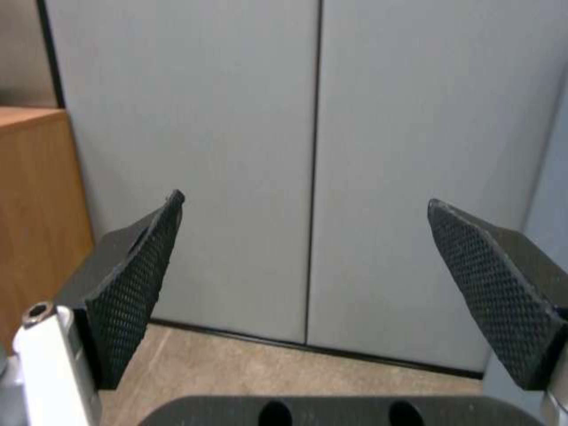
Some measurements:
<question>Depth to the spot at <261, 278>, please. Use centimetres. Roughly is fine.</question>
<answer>~70 centimetres</answer>
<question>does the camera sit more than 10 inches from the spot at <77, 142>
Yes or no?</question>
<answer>yes</answer>
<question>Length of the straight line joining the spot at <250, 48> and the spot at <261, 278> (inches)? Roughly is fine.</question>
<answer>~15 inches</answer>
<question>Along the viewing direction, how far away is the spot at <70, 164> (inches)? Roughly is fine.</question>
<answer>~26 inches</answer>
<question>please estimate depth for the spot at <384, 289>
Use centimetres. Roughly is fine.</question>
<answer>~67 centimetres</answer>
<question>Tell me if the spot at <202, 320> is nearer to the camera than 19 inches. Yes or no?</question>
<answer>no</answer>
